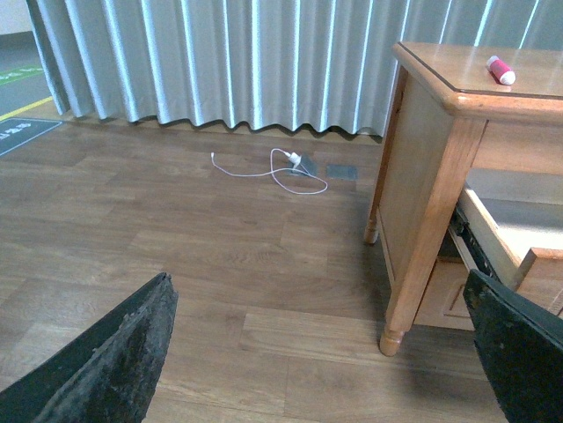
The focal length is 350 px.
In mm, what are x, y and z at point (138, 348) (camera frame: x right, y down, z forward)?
(-32, 29, 77)

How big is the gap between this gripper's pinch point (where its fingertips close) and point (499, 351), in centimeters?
4.8

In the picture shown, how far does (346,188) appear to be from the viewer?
126.1cm

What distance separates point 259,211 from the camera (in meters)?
1.11

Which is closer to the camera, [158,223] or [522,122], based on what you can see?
[522,122]

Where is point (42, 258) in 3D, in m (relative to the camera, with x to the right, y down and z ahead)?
(-0.616, 0.108, 0.898)

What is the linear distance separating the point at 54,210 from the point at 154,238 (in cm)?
36.5

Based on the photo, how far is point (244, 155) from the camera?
4.769ft

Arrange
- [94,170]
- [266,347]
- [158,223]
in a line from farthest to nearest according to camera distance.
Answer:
[94,170]
[158,223]
[266,347]

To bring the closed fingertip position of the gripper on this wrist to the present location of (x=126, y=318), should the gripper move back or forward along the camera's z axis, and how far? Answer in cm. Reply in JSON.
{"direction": "back", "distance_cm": 2.5}

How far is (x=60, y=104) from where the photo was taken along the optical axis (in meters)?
1.65

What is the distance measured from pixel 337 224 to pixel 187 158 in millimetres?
692

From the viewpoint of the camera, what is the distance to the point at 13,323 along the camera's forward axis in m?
0.73

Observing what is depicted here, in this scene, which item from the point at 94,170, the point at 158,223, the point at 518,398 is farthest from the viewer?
the point at 94,170

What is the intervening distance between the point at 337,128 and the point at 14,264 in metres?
1.36

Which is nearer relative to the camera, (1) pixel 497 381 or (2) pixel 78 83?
(1) pixel 497 381

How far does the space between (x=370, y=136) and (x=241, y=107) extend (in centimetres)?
60.5

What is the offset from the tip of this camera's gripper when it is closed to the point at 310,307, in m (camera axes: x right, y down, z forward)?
(0.055, 0.187, 0.689)

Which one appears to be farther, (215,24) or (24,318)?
(215,24)

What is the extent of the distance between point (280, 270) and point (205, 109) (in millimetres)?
1030

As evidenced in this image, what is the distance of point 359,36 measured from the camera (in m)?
1.38

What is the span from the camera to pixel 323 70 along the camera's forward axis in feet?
4.80

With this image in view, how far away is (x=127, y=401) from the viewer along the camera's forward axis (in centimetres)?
7.5

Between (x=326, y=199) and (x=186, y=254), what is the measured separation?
1.652 feet

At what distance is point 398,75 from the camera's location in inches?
27.23

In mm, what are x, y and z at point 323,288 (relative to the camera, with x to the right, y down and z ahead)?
(101, 172, 843)

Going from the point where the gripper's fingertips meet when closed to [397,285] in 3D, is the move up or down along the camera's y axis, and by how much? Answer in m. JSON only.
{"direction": "down", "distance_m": 0.099}
